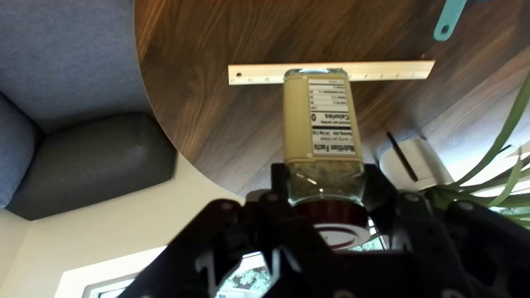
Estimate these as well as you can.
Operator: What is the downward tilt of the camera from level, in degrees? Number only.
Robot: 44
